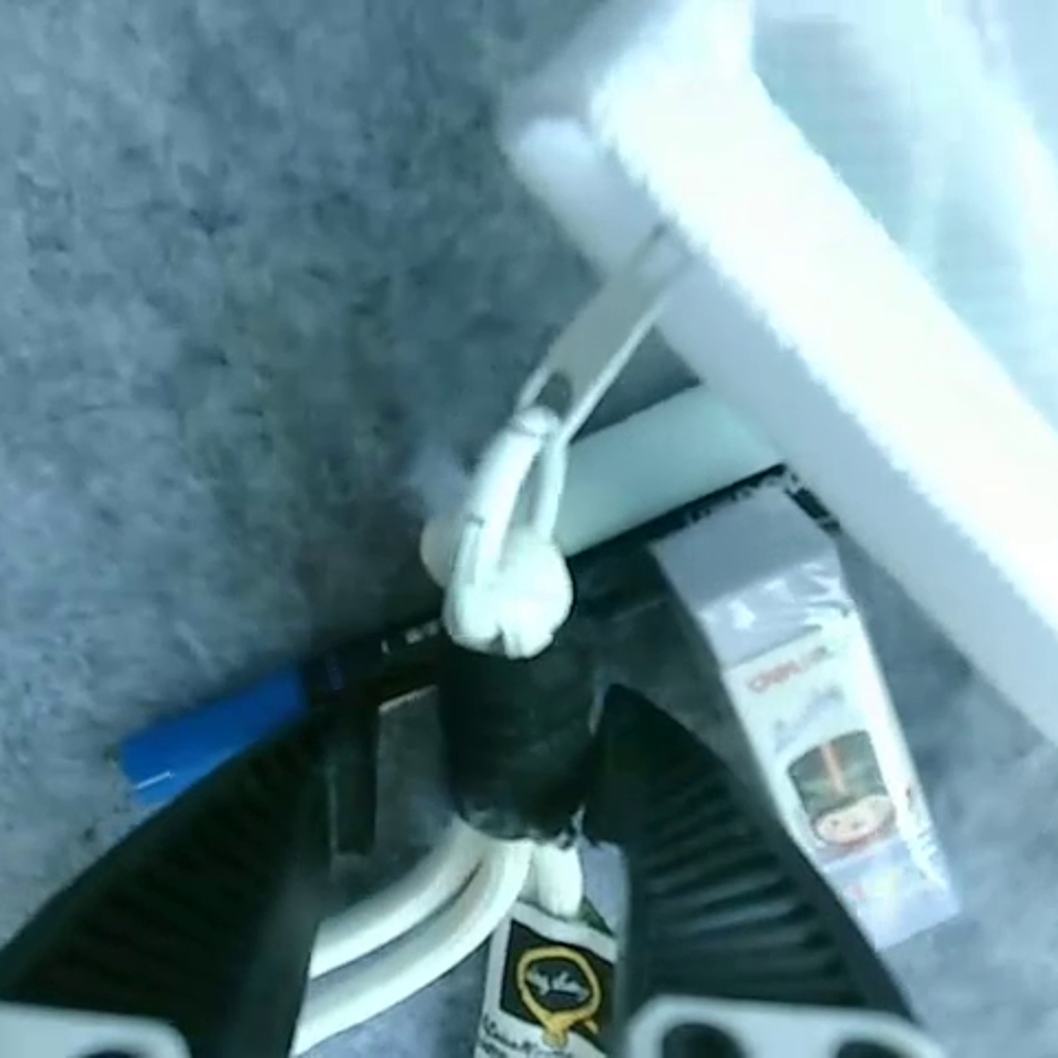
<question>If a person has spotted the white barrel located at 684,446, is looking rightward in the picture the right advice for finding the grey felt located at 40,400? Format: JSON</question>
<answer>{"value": "no"}</answer>
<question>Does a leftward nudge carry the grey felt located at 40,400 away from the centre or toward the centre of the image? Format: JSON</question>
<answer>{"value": "away from the centre"}</answer>
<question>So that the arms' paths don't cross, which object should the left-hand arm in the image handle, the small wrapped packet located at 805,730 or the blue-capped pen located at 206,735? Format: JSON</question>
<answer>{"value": "the blue-capped pen"}</answer>
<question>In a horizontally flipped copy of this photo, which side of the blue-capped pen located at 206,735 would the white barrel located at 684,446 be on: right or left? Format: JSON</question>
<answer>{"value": "left"}</answer>
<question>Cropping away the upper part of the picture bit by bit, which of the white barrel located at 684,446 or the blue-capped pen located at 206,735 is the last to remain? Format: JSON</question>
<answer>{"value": "the blue-capped pen"}</answer>
